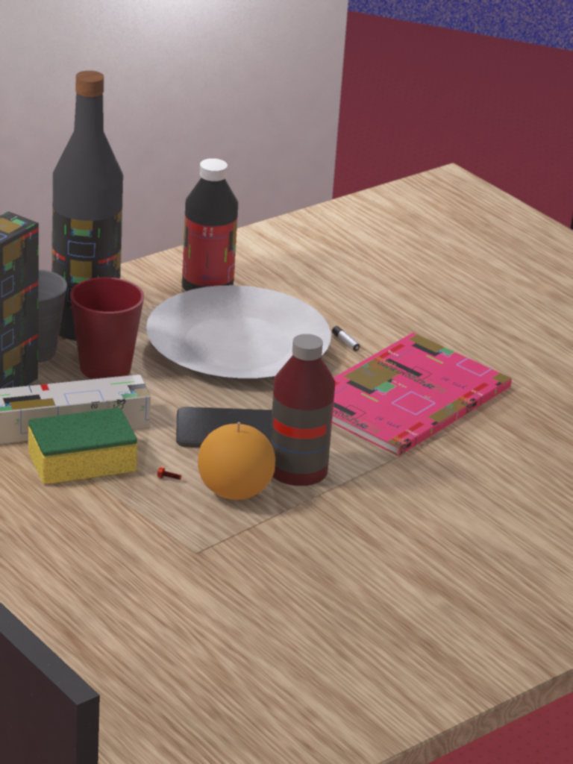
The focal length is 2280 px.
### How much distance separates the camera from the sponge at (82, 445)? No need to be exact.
About 2.3 m from the camera.

